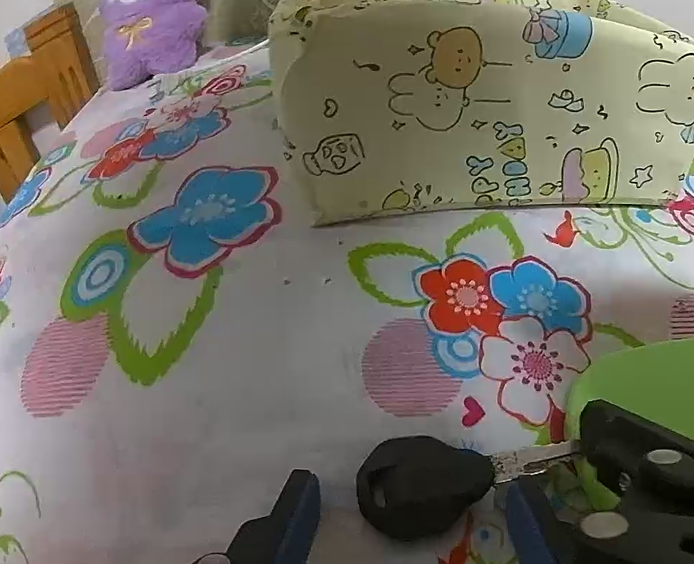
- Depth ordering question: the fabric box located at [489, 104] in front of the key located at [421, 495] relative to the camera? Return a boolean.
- false
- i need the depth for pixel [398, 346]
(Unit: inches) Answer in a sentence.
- Pixel [398, 346] has a depth from the camera of 6.0 inches.
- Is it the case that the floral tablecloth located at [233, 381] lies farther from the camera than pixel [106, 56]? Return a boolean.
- false
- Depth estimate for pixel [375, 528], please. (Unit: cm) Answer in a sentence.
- The distance from the camera to pixel [375, 528] is 10.9 centimetres.
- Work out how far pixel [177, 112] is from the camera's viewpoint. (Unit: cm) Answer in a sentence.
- The range from the camera to pixel [177, 112] is 34.7 centimetres.
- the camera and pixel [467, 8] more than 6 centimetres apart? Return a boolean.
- true
